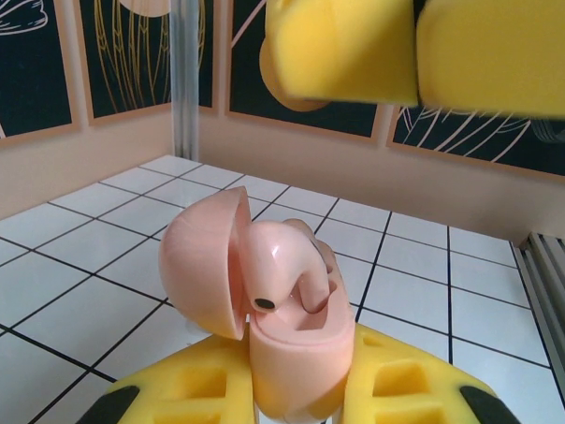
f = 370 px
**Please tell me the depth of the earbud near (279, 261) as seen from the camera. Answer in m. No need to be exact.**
Roughly 0.06 metres from the viewpoint.

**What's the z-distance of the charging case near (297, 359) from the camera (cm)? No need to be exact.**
I'd say 6 centimetres.

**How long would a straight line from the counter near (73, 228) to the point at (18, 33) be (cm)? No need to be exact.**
About 26 centimetres.

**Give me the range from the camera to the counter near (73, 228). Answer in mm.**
I'd say 518 millimetres.

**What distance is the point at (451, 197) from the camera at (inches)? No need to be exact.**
27 inches or so.

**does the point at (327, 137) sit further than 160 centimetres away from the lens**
No.

